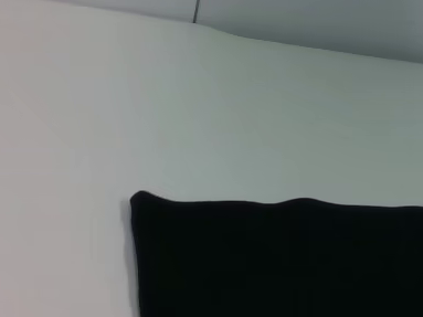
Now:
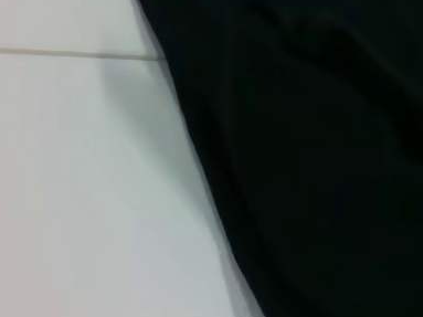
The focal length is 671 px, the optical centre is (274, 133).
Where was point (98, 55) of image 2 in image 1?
out of view
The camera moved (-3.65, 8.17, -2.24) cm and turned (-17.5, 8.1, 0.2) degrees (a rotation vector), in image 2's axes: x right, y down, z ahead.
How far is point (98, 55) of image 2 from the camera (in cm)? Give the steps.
Same point in image 1: out of view, so can't triangulate
Estimated depth ≈ 30.0 cm
